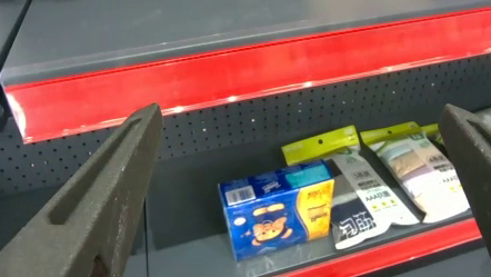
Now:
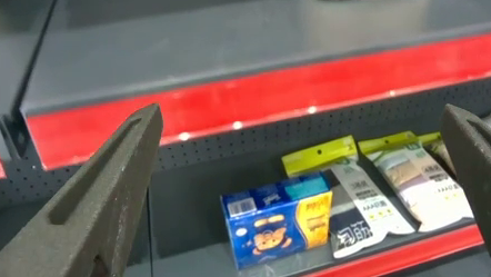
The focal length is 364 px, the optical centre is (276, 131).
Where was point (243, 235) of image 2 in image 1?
[242, 224]
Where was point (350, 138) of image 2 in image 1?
[352, 128]
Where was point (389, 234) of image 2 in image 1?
[393, 225]
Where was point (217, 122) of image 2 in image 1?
[211, 95]
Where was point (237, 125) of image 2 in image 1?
[232, 98]
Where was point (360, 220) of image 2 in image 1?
[363, 211]
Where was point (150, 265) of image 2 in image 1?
[145, 256]
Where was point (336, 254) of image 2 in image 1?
[337, 245]
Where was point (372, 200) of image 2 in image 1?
[375, 191]
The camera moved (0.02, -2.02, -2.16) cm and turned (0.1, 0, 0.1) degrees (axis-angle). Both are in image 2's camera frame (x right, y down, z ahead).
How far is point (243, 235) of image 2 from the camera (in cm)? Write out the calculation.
Same point in image 1: (242, 224)
Lens distortion: small
With the camera's turn undone = (242, 224) rotated by (-0.1, 0, -0.1) degrees = (242, 225)
Shift in y = 225 - 235 = -10 px
Pixels from centre = 225 - 131 = 94 px
Depth = (focal length × move down - pixels from centre × move ahead) / shift = (364 × (-2.02) - 94 × (-2.16)) / (-10) = (-735.28 - (-203.04)) / (-10) = -532.24 / (-10) = 53.2 cm
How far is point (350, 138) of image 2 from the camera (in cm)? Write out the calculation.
Same point in image 1: (352, 128)
Lens distortion: small
With the camera's turn undone = (352, 128) rotated by (-0.1, 0, -0.1) degrees = (352, 129)
Shift in y = 129 - 138 = -9 px, too small to triangulate
Estimated depth ≈ 76.9 cm
